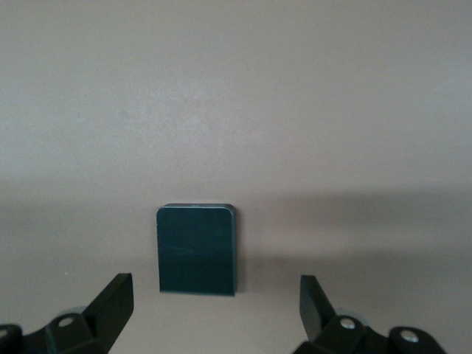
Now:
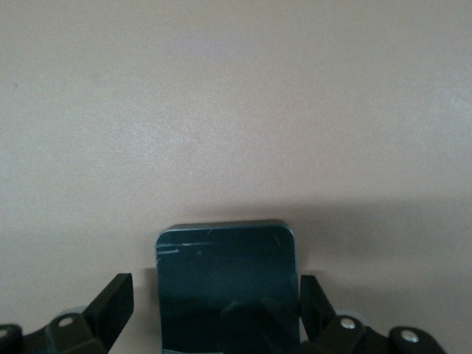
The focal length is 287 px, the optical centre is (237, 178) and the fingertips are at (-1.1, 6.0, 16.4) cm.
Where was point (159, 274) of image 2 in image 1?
[158, 241]
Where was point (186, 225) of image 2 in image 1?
[182, 204]
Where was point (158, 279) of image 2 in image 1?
[157, 244]
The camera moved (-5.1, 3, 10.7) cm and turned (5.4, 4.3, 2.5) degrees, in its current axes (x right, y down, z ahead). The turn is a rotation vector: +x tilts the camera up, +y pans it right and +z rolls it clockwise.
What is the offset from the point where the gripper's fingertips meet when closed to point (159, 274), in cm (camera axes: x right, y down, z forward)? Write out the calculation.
Match in image 1: (158, 241)
Lens distortion: small
With the camera's turn undone = (158, 241) rotated by (-5.4, -4.3, -2.5) degrees = (135, 276)
Parallax in x = 135 − 159 = -24 px
Pixels from centre = 135 − 237 = -102 px
Depth = (focal length × move right − pixels from centre × move ahead) / parallax = (287 × (-5.1) − (-102) × 10.7) / (-24) = (-1463.7 − (-1091.4)) / (-24) = -372.3 / (-24) = 15.5 cm
Right of the camera = (x − centre x) × depth / focal length = (159 − 237) × 15.5 / 287 = -4.2 cm
Down from the camera = (y − centre y) × depth / focal length = (274 − 178) × 15.5 / 287 = 5.2 cm
Offset = (right, down, depth) − fingertips = (-4.2, 5.2, 15.5) − (-1.1, 6.0, 16.4) = (-3.1, -0.8, -0.9) cm
If I closed now, would that point be between the fingertips? maybe
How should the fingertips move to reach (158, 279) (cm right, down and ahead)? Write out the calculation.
Match in image 1: (157, 244)
Lens distortion: small
With the camera's turn undone = (157, 244) rotated by (-5.4, -4.3, -2.5) degrees = (134, 279)
Parallax in x = 134 − 158 = -24 px
Pixels from centre = 134 − 237 = -103 px
Depth = (focal length × move right − pixels from centre × move ahead) / parallax = (287 × (-5.1) − (-103) × 10.7) / (-24) = (-1463.7 − (-1102.1)) / (-24) = -361.6 / (-24) = 15.1 cm
Right of the camera = (x − centre x) × depth / focal length = (158 − 237) × 15.1 / 287 = -4.2 cm
Down from the camera = (y − centre y) × depth / focal length = (279 − 178) × 15.1 / 287 = 5.3 cm
Offset = (right, down, depth) − fingertips = (-4.2, 5.3, 15.1) − (-1.1, 6.0, 16.4) = (-3.1, -0.7, -1.3) cm
If I closed now, would that point be between the fingertips? maybe
